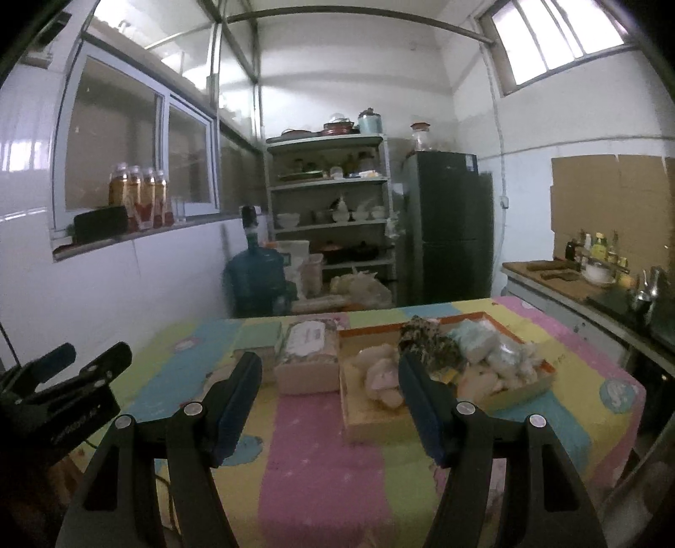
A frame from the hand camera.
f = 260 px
Question: What's the distance between the surface at (490, 159) and the shallow orange-rimmed cardboard tray at (524, 385)? No need to be exact.
Answer: Roughly 223 cm in a straight line.

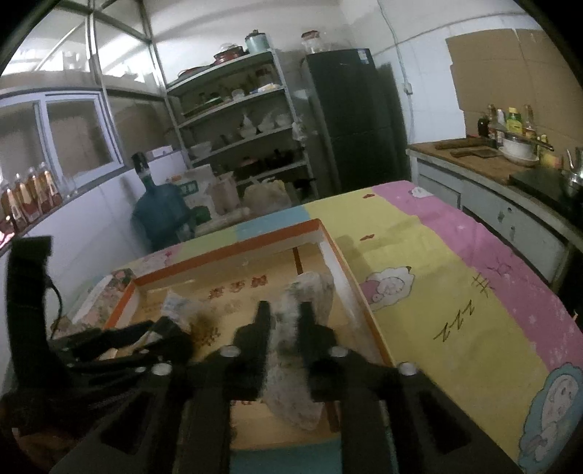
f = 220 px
Question: What's the distance between the pastel cartoon sheet at (437, 292) and the dark fridge at (350, 120)? No need to be exact.
Answer: Roughly 173 cm in a straight line.

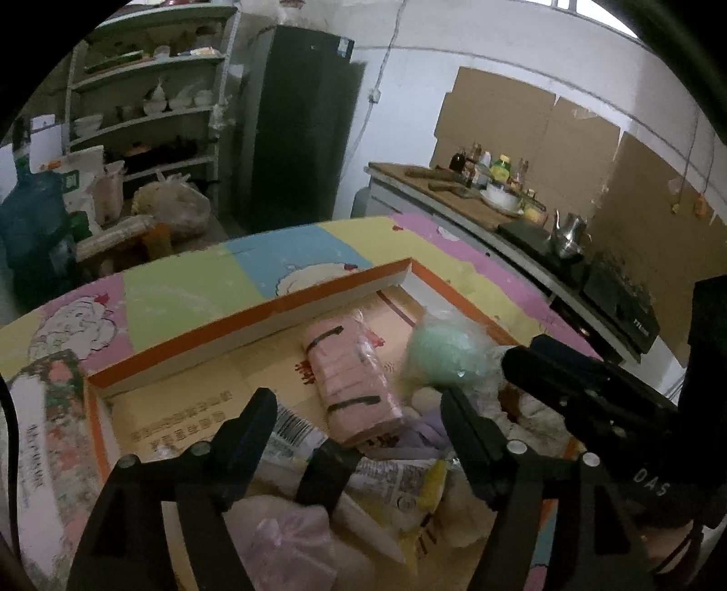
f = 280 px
Question: What's the distance between the printed packet at (391, 478) and the pink folded pack at (355, 380)? No need to be exact.
Answer: Roughly 7 cm in a straight line.

